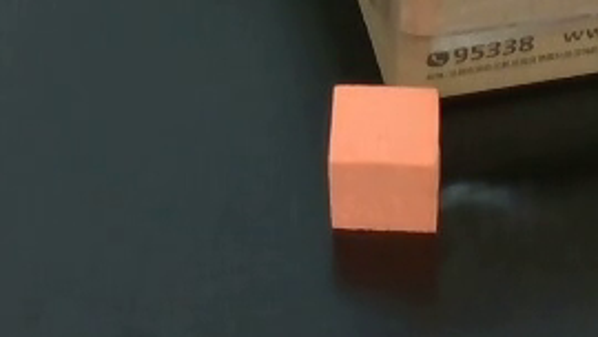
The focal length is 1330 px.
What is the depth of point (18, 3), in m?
0.579
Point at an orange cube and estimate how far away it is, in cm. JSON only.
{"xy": [386, 156], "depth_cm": 45.0}
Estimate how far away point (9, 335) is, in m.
0.453
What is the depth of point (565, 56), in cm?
49.8
